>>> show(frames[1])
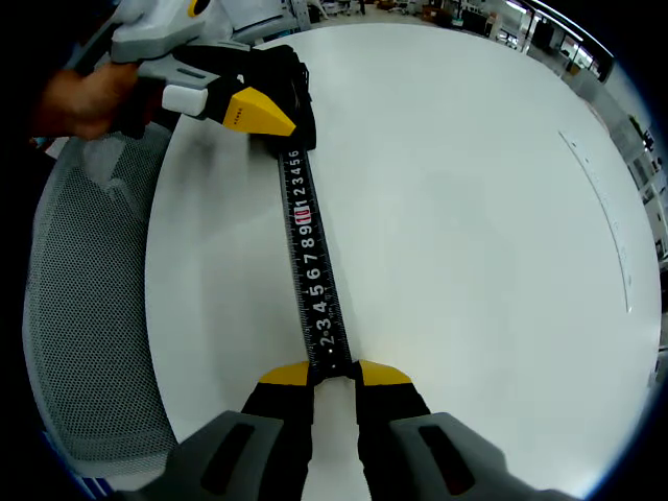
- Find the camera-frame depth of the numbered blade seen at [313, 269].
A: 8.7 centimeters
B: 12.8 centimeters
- B: 12.8 centimeters
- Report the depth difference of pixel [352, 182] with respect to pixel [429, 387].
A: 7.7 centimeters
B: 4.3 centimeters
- B: 4.3 centimeters
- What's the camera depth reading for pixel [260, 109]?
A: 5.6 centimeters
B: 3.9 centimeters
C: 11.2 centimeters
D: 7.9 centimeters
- C: 11.2 centimeters
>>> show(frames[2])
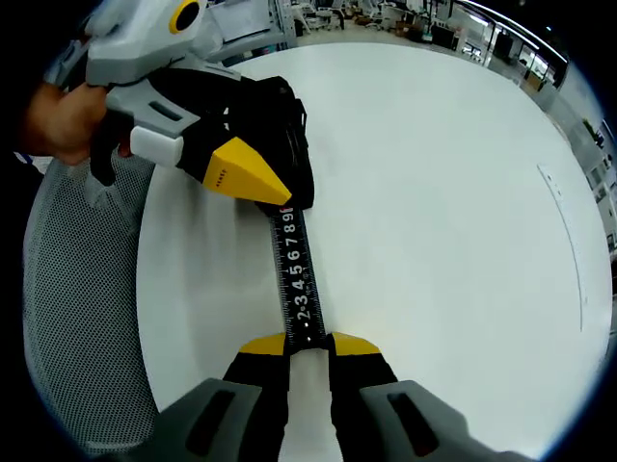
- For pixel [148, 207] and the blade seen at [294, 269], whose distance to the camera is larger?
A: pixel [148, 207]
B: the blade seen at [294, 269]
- A: pixel [148, 207]
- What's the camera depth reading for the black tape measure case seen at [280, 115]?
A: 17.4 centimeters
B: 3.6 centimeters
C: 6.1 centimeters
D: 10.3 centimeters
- D: 10.3 centimeters
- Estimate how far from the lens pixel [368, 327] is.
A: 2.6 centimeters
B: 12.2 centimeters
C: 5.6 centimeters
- B: 12.2 centimeters
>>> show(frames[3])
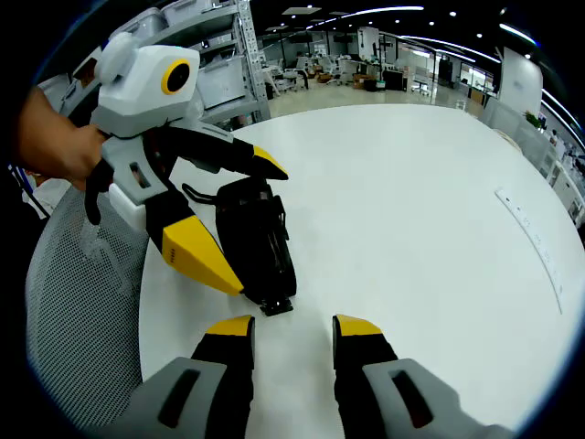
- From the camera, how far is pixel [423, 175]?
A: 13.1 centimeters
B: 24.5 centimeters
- B: 24.5 centimeters
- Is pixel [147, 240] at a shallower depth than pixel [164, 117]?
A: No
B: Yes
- A: No
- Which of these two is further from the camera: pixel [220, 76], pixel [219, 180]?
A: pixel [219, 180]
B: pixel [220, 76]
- B: pixel [220, 76]
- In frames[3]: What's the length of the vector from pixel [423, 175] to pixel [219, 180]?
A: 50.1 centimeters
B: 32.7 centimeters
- B: 32.7 centimeters
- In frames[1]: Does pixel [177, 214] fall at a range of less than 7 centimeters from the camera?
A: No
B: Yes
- A: No
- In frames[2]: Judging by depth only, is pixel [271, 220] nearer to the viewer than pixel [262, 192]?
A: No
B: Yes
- A: No
